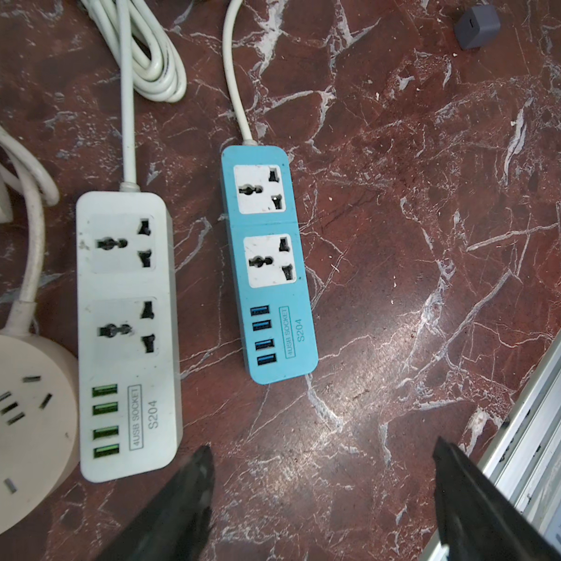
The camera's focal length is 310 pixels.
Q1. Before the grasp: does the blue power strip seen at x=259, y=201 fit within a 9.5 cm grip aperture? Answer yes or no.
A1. yes

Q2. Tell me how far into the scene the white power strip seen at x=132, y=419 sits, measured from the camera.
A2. 18.4 cm

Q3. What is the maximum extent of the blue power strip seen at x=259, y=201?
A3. 15.8 cm

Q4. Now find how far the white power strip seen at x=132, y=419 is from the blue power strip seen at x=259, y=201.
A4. 15.2 cm

